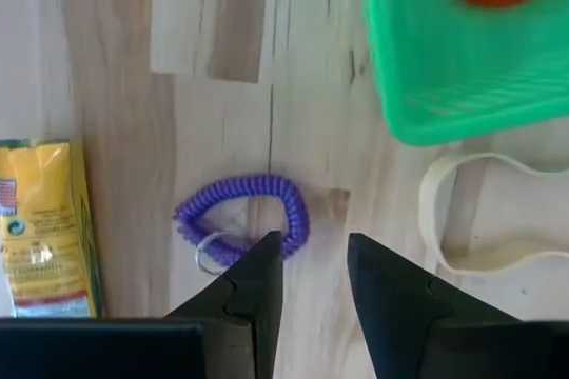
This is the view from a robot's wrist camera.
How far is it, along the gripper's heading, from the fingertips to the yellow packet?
About 17 mm

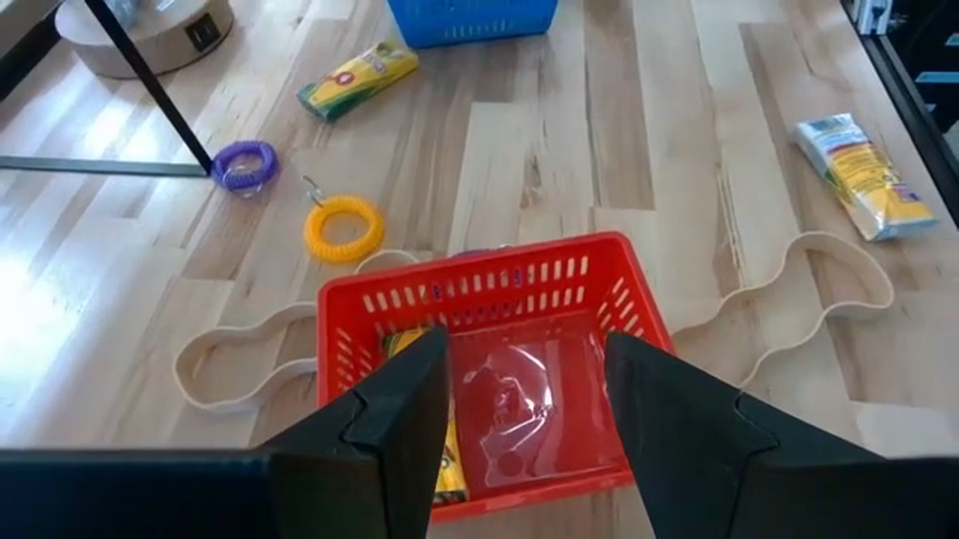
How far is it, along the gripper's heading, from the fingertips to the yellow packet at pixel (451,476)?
About 61 mm

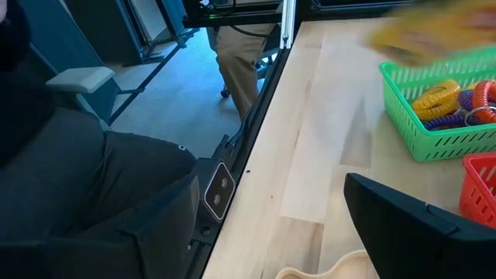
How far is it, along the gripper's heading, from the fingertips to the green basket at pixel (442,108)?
About 153 mm

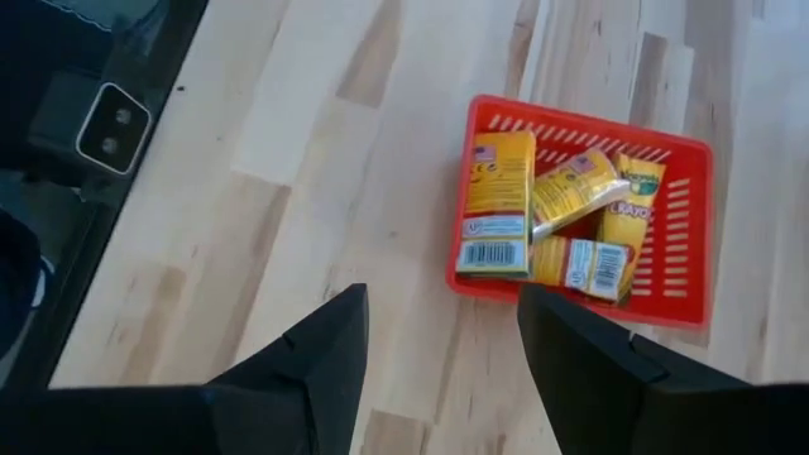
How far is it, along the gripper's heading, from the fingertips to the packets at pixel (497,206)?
About 117 mm

